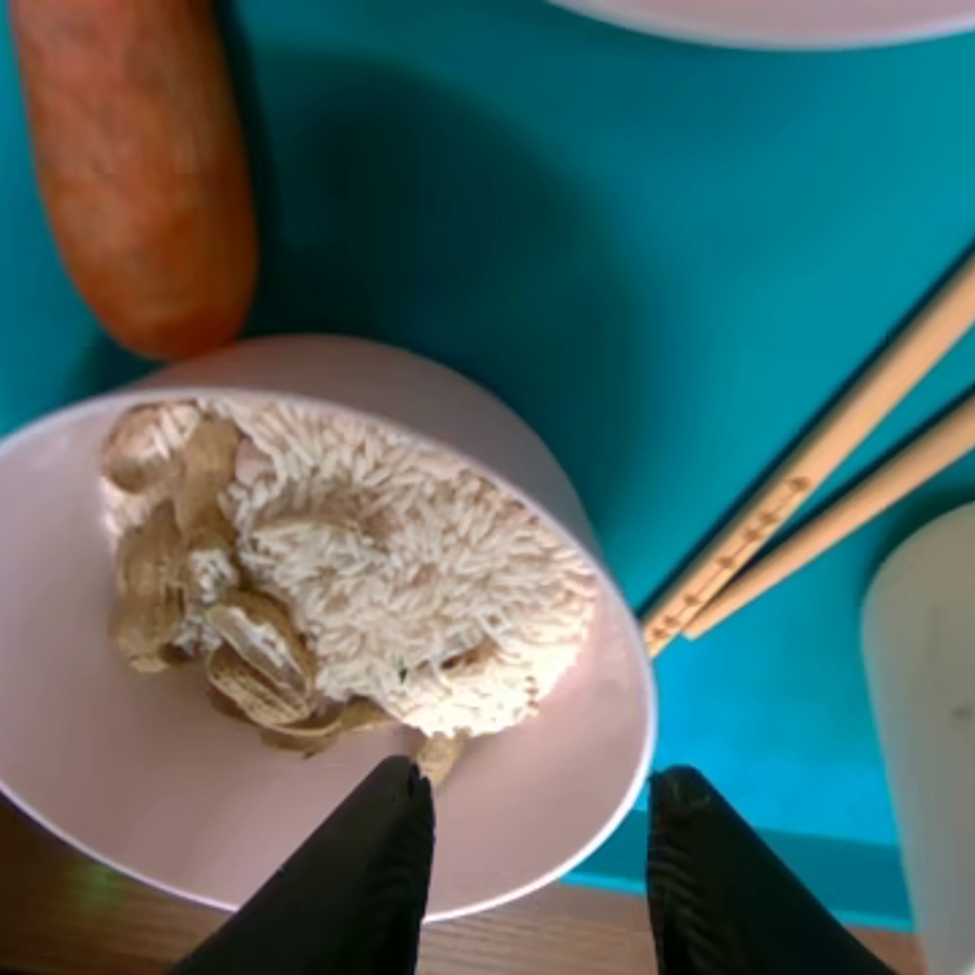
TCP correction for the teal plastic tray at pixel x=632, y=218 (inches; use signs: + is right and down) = (0.6, -1.9)
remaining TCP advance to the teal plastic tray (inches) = 3.1
